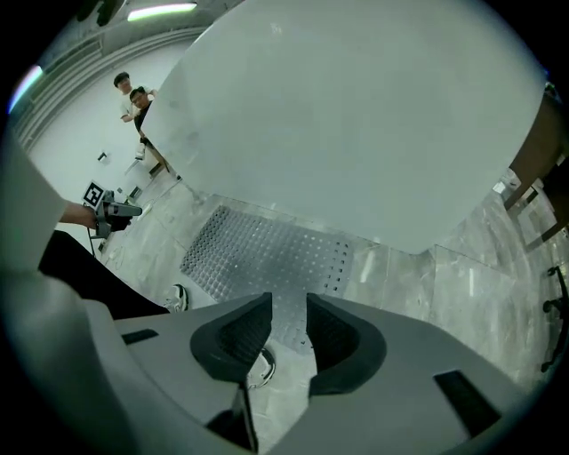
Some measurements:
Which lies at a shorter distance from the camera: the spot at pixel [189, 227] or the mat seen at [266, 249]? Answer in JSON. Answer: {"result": "mat seen at [266, 249]"}
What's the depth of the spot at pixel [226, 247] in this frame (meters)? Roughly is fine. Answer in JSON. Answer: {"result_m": 0.52}
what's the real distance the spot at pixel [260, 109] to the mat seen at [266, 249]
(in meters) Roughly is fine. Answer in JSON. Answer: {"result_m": 0.41}
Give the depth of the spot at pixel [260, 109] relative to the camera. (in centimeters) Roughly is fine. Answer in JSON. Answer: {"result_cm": 21}
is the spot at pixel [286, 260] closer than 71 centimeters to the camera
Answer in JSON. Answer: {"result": true}
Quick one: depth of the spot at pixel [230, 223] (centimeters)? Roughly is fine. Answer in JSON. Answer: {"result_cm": 59}
